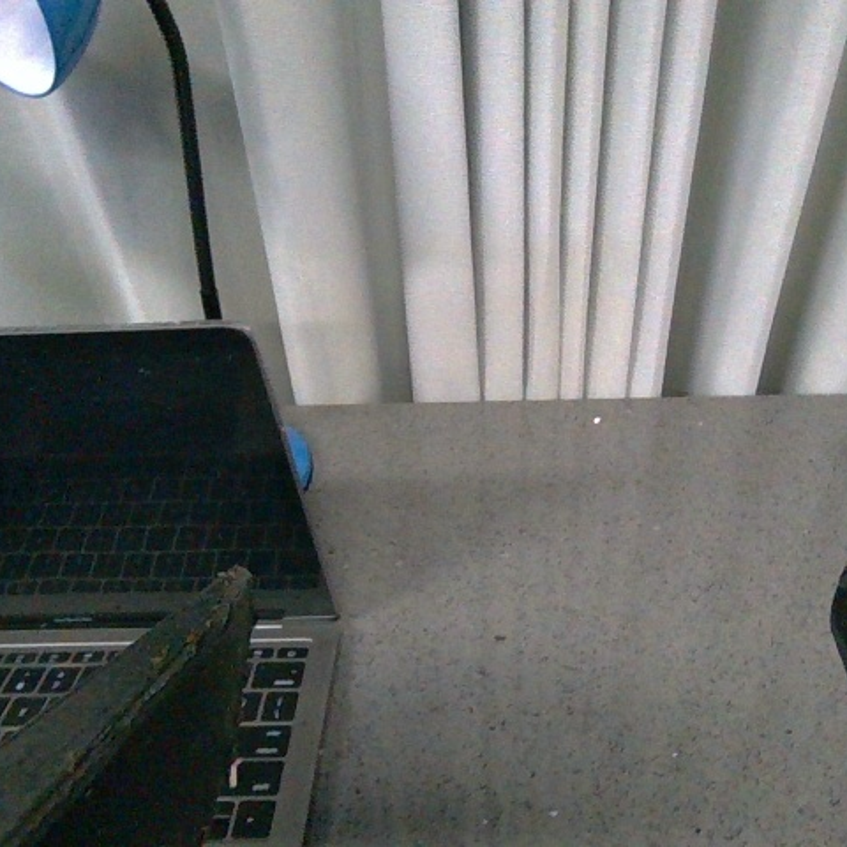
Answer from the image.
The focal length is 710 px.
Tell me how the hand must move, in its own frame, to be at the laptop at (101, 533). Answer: left 19.7 centimetres, down 14.9 centimetres and forward 20.0 centimetres
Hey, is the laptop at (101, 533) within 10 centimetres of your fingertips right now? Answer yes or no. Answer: no
